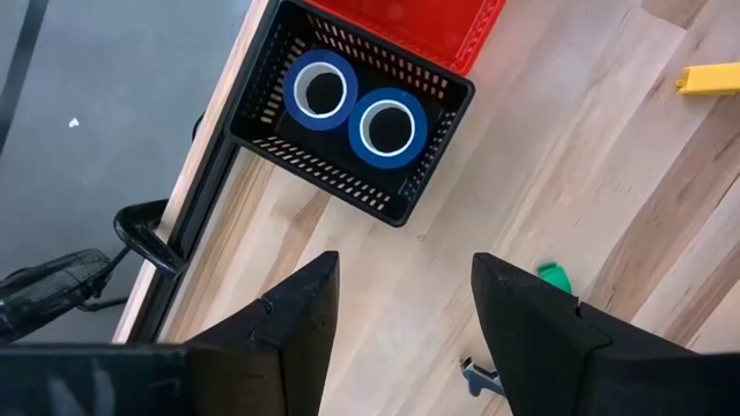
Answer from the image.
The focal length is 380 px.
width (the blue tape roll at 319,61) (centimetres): 5.9
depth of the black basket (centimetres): 31.5
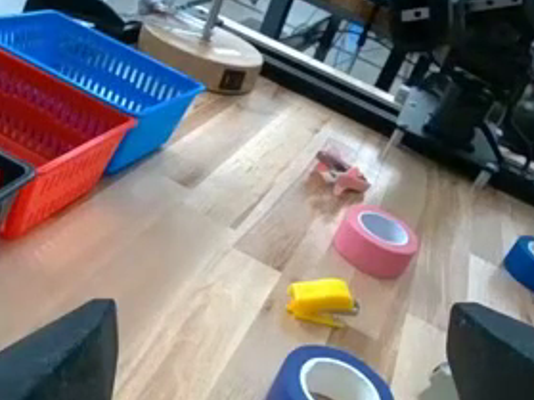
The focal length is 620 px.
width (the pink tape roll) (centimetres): 5.8
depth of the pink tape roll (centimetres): 45.6
